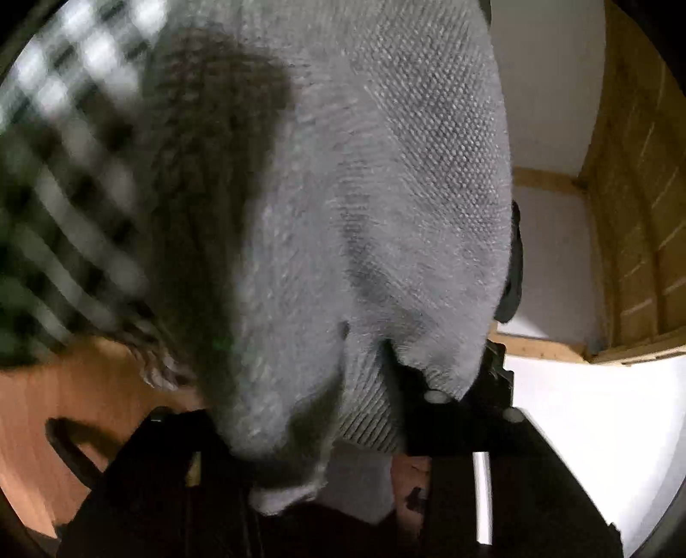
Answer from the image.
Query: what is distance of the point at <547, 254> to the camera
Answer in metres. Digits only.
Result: 1.079
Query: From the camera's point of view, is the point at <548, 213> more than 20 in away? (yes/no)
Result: yes
